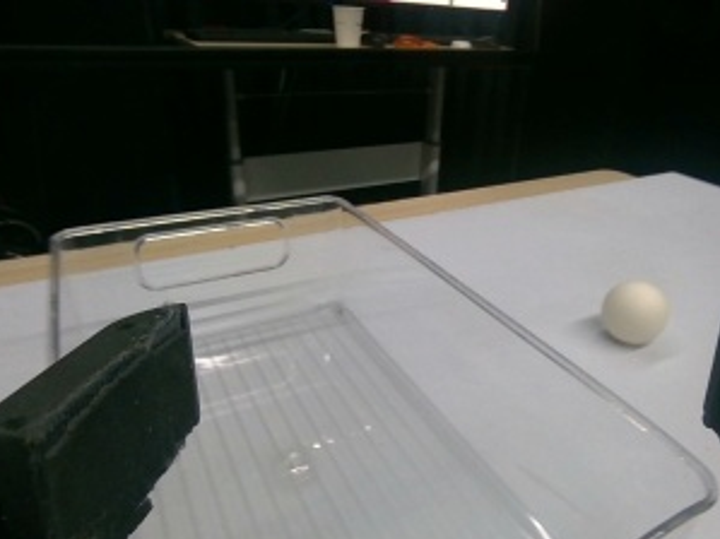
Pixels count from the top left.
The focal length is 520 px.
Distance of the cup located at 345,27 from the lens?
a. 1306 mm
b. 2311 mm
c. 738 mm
a
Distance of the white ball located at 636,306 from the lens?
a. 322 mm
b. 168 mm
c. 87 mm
a
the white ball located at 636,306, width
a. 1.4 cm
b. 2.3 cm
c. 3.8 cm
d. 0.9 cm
c
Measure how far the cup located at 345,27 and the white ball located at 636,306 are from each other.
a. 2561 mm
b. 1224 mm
b
